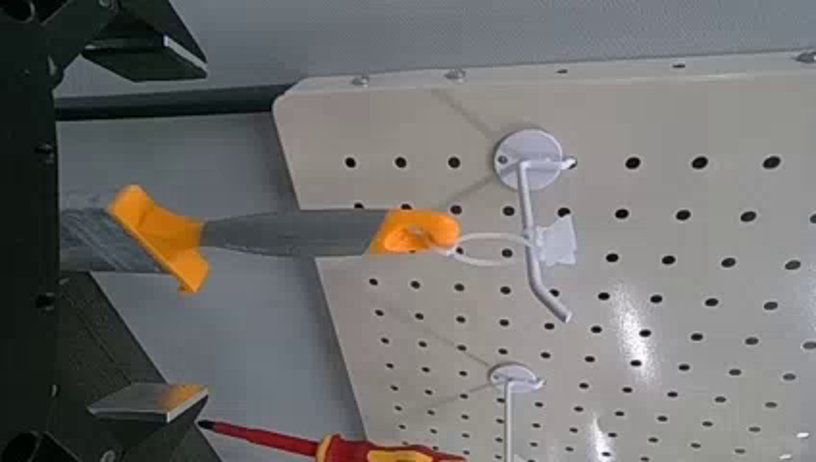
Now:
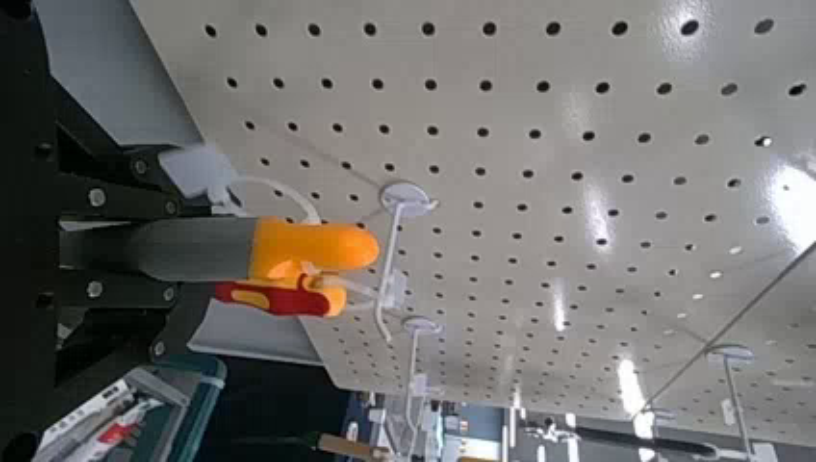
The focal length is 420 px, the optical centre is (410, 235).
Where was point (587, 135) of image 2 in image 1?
[696, 336]
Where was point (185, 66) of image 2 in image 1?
[336, 268]
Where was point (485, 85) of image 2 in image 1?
[603, 295]
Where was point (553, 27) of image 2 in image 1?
[668, 259]
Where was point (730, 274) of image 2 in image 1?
out of view
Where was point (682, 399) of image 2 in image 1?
out of view
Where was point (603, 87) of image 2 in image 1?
[712, 302]
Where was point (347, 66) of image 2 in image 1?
[480, 276]
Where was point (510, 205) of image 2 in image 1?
[616, 387]
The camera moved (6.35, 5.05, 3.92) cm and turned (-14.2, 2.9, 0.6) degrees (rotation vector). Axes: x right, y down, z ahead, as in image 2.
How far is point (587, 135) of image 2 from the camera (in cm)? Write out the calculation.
Match in image 1: (696, 336)
Lens distortion: small
With the camera's turn undone = (696, 336) rotated by (14.2, -2.9, -0.6) degrees = (659, 226)
Shift in y = 226 - 135 = 91 px
Pixels from centre = 226 - 235 = -9 px
Depth = (focal length * move down - pixels from centre * move ahead) / shift = (420 * 5.05 - (-9) * 3.92) / 91 = (2121 - (-35.28)) / 91 = 2156.28 / 91 = 23.7 cm
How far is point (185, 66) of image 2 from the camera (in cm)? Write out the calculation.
Match in image 1: (336, 268)
Lens distortion: small
With the camera's turn undone = (336, 268) rotated by (14.2, -2.9, -0.6) degrees = (313, 164)
Shift in x = 313 - 185 = 128 px
Pixels from centre = 313 - 410 = -97 px
Depth = (focal length * move right - pixels from centre * move ahead) / shift = (420 * 6.35 - (-97) * 3.92) / 128 = (2667 - (-380.24)) / 128 = 3047.24 / 128 = 23.8 cm
